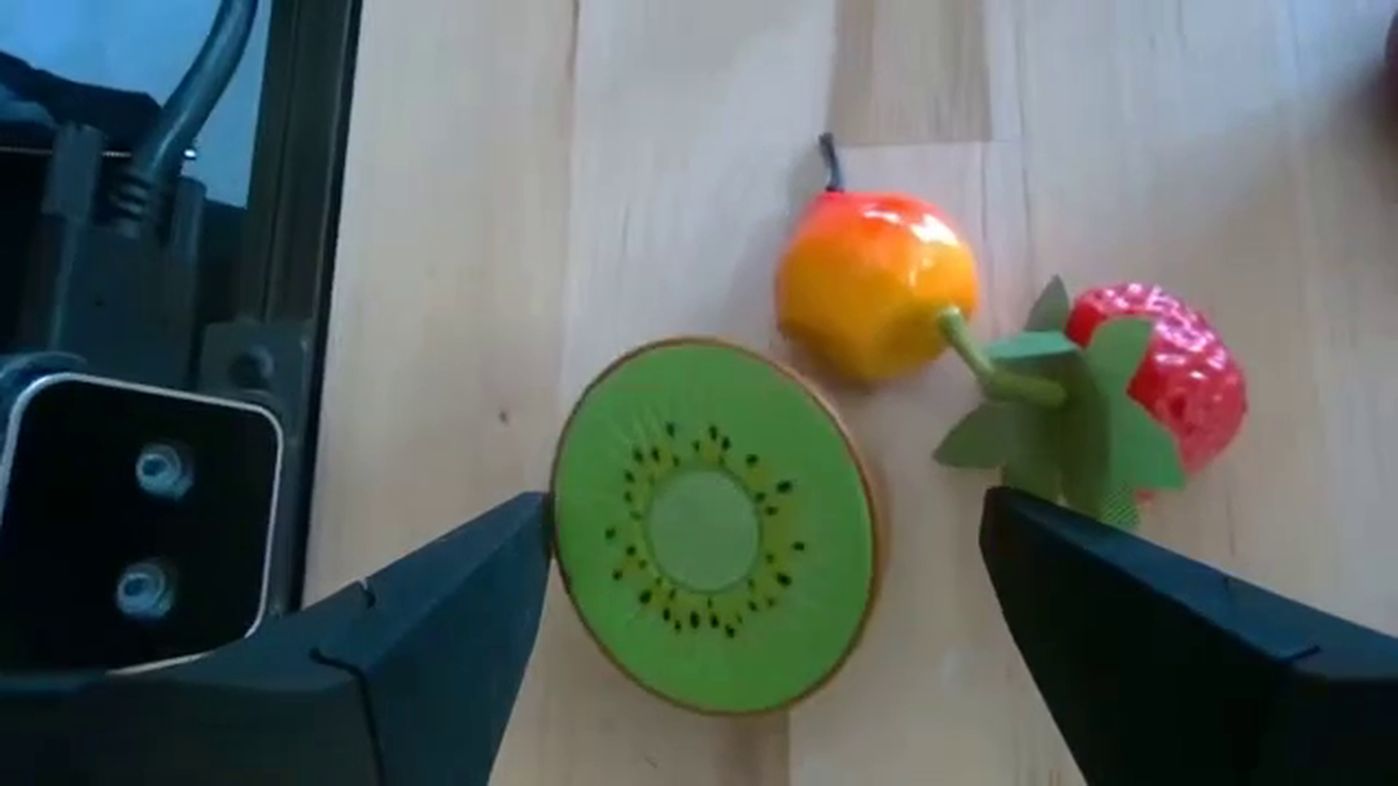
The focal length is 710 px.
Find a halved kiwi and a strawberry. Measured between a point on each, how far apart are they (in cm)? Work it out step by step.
Halved kiwi: at (715, 522), depth: about 9.5 cm
Strawberry: at (1187, 385), depth: about 9.5 cm
Offset across the image: about 6.6 cm
Depth offset = 9.5 - 9.5 = 0.0 cm
Straight-line distance = sqrt(offset across the image^2 + depth offset^2) = sqrt(6.6^2 + 0.0^2) = 6.6 cm
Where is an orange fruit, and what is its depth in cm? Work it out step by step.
Pixel: (877, 271)
Opposite edges: (823, 362), (928, 206)
Size in the image = sqrt((928 - 823)^2 + (362 - 206)^2) = 188 px
Real size: about 2.9 cm
Depth = focal length * real size / size in the image = 710 * 2.9 / 188 = 11.0 cm
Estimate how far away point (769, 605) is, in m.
0.093
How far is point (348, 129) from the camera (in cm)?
15.3
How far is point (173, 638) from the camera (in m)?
0.109
